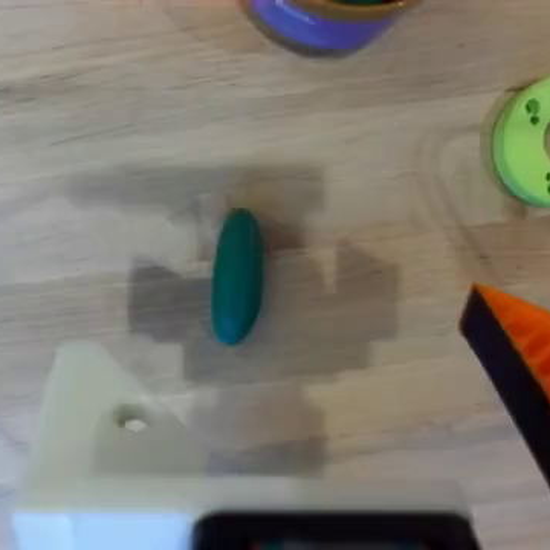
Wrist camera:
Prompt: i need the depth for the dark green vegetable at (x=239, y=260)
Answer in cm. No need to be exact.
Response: 36

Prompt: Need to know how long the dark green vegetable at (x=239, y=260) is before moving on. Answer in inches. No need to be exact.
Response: 3

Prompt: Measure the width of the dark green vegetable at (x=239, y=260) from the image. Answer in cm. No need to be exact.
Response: 3

